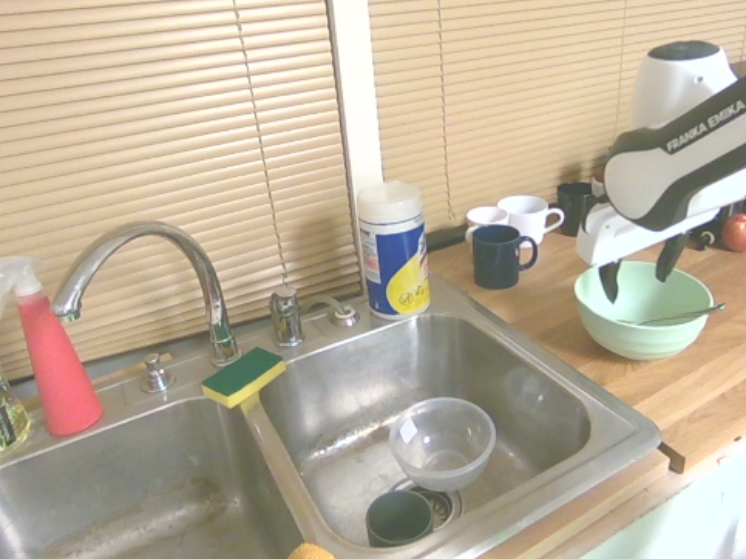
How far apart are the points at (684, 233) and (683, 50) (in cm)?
26.7
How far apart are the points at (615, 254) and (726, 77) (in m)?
0.24
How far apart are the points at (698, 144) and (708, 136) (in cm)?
1.1
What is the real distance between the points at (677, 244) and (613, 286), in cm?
10.0
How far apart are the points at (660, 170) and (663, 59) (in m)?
0.14
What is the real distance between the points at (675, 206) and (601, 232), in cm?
17.0
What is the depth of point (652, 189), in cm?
55.2
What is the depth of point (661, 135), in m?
0.54
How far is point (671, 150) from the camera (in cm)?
53.0
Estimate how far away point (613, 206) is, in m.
0.72
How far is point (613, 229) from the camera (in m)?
0.72
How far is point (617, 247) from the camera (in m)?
0.74
